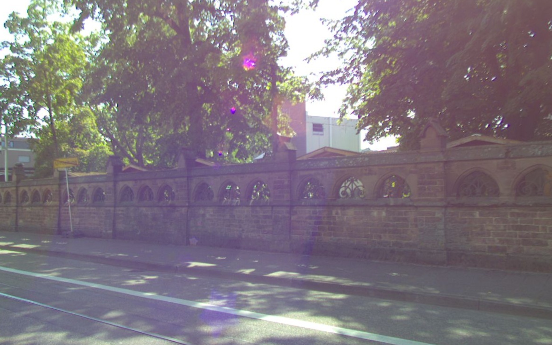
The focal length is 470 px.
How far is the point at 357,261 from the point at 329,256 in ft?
2.62

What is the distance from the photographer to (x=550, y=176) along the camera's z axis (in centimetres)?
1059

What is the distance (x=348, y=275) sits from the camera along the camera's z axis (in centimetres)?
898

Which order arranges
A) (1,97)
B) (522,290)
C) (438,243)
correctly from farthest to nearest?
(1,97) > (438,243) > (522,290)

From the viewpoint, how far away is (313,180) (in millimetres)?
11636

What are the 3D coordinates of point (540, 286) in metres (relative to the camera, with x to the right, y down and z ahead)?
(3.97, 1.70, 7.84)

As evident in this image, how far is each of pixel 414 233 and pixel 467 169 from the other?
1.58 meters

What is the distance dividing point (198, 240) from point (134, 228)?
2.89 m

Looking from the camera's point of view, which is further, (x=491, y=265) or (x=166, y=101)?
(x=166, y=101)

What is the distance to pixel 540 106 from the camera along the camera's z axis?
1679cm

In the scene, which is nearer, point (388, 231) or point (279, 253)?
point (388, 231)

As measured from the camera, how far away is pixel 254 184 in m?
12.6

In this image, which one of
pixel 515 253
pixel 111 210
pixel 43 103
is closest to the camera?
pixel 515 253

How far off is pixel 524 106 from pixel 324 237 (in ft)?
22.1

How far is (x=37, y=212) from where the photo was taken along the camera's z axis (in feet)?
59.9

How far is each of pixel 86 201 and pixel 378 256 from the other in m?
12.4

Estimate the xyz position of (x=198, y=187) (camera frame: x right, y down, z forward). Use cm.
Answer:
(-227, 41, 1355)

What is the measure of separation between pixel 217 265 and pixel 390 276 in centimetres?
365

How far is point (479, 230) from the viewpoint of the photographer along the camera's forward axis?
949 cm

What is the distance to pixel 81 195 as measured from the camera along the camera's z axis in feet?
55.2

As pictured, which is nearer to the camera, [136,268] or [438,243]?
[438,243]

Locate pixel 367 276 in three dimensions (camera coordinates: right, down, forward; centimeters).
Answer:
(164, 186, 888)

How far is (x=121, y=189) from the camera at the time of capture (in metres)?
15.4
